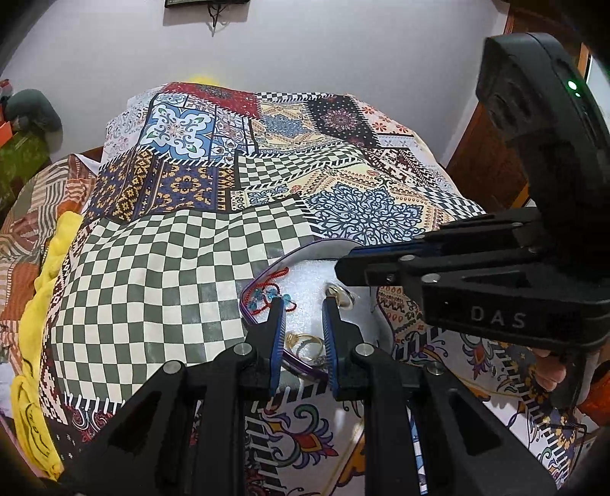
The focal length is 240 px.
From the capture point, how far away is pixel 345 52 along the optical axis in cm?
96.2

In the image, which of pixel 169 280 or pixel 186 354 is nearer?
pixel 186 354

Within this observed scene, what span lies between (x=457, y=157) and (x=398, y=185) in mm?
2009

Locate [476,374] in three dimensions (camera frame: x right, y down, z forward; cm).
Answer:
(12.2, 9.2, 11.5)

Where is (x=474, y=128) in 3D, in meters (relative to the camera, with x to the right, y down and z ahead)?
(1.441, -1.005, 1.423)

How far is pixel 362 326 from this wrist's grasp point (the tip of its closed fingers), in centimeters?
4.1

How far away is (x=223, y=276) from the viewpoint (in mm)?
171

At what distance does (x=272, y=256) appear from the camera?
19.0 cm

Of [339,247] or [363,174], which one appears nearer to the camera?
[339,247]

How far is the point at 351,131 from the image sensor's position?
1.775ft

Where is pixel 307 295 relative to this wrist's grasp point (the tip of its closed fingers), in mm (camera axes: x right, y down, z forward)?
(1, -1, 28)

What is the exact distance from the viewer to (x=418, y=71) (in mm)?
1120

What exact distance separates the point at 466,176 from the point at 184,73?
215.5 cm

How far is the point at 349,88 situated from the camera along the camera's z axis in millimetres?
1161

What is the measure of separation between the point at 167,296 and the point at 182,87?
1.615ft

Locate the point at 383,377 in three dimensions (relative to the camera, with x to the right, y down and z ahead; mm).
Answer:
(25, 42, 63)

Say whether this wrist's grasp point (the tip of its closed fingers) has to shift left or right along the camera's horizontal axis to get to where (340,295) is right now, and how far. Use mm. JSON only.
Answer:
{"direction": "right", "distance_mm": 23}

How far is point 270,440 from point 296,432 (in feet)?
0.058

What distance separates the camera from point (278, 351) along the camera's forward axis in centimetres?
8.4

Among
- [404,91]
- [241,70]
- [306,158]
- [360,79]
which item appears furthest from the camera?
[404,91]

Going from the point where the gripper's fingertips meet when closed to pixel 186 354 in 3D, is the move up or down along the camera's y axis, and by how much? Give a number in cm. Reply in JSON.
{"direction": "down", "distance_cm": 3.9}

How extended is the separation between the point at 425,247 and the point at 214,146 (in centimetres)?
34.8

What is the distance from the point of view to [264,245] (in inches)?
7.70

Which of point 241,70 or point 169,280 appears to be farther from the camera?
point 241,70

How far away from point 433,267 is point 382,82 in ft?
5.130

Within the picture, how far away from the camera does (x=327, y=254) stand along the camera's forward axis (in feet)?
0.582

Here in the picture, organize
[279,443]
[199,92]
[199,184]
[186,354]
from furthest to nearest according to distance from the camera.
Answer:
[199,92]
[199,184]
[186,354]
[279,443]
